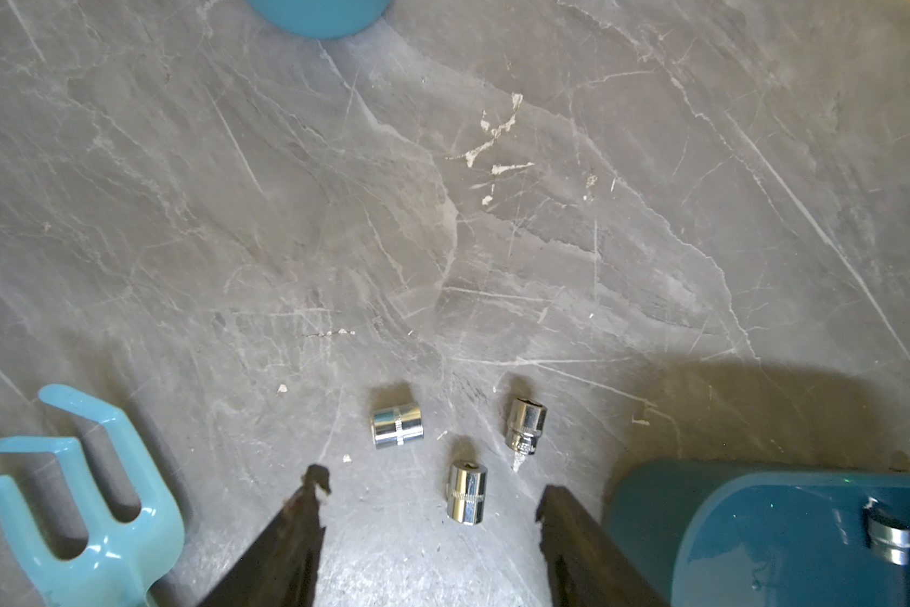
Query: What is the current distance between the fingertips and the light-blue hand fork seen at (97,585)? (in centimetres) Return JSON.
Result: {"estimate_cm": 18.2}
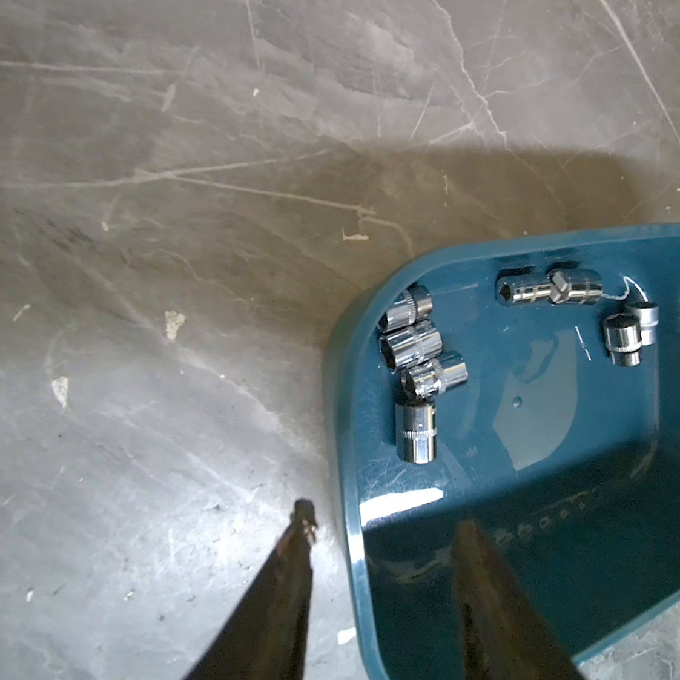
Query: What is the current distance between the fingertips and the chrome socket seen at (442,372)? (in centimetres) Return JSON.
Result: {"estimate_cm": 10.3}
